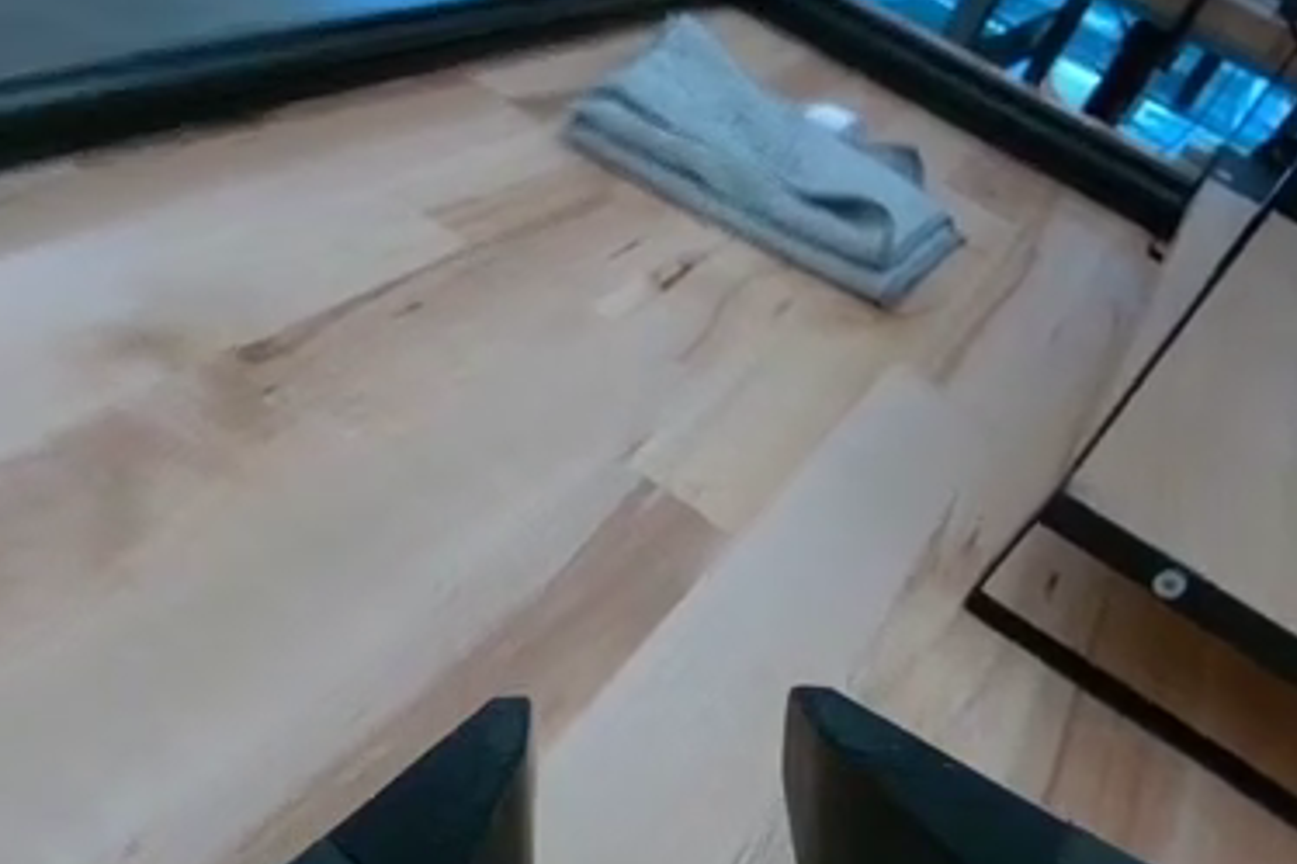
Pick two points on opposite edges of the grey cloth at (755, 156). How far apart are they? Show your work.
Actual size ≈ 16.2 cm
Edges: (619, 73), (936, 266)
Size in pixels = √((936 − 619)² + (266 − 73)²) = 371 px
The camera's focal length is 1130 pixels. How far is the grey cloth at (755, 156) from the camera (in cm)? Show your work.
Depth = focal length × actual size ÷ size in pixels = 1130 × 16.2 ÷ 371 = 49.3 cm
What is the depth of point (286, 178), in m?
0.371
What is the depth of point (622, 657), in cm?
26.1
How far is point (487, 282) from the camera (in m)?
0.364
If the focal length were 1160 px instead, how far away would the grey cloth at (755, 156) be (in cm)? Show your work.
Depth = focal length × actual size ÷ size in pixels = 1160 × 16.2 ÷ 371 = 50.7 cm
